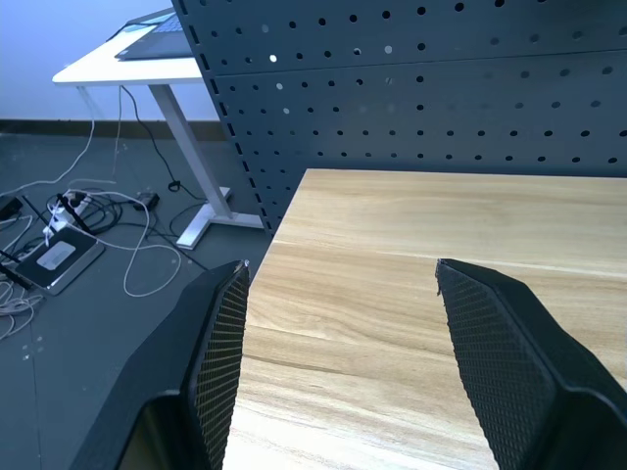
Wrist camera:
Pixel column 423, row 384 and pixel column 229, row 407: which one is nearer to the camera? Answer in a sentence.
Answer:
Pixel column 229, row 407 is closest.
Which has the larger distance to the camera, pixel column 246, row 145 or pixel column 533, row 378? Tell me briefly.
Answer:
Pixel column 246, row 145, I'd say.
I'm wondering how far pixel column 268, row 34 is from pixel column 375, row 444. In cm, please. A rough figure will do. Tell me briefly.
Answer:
Around 33 cm, point to point.
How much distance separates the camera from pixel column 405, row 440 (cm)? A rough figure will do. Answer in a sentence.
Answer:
It's 22 cm away.
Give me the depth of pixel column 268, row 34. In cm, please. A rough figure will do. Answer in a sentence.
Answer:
It's 34 cm away.
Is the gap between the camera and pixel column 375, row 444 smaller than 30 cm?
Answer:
yes
